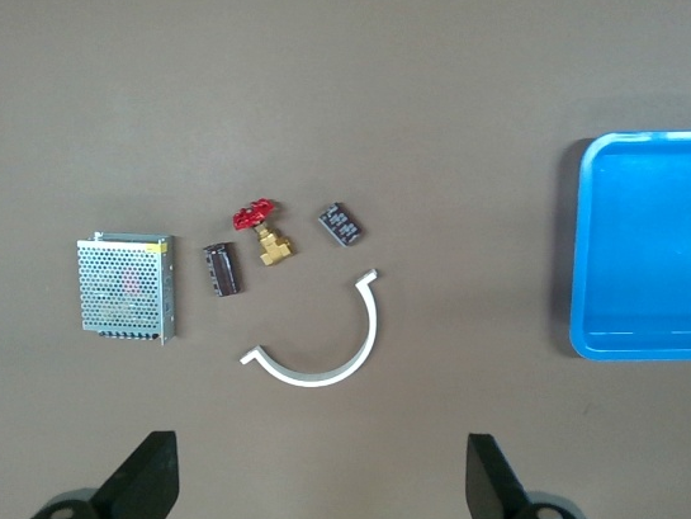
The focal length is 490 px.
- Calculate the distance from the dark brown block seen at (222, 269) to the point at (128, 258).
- About 10.9 cm
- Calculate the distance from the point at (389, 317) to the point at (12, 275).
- About 48.4 cm
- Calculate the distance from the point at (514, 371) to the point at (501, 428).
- About 8.0 cm
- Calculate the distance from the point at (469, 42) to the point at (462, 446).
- About 49.5 cm
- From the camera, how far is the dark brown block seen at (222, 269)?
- About 59.0 cm
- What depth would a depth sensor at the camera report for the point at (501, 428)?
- About 62.8 cm
